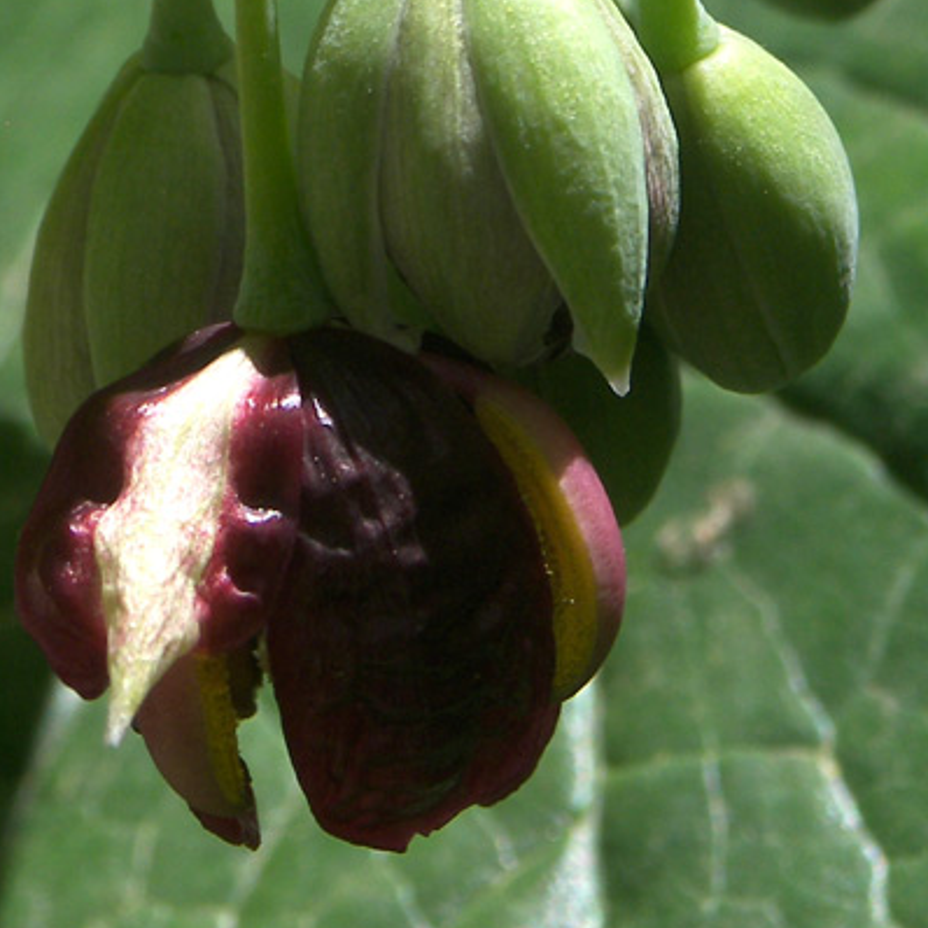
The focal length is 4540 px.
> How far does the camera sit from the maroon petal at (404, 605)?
roughly 21.2 cm
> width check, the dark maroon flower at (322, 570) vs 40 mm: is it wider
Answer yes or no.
no
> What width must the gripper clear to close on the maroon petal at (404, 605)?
roughly 1.3 cm
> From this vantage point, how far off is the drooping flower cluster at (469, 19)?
roughly 21.2 cm
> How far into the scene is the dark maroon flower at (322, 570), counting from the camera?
roughly 21.1 cm
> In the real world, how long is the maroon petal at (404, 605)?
roughly 2.3 cm
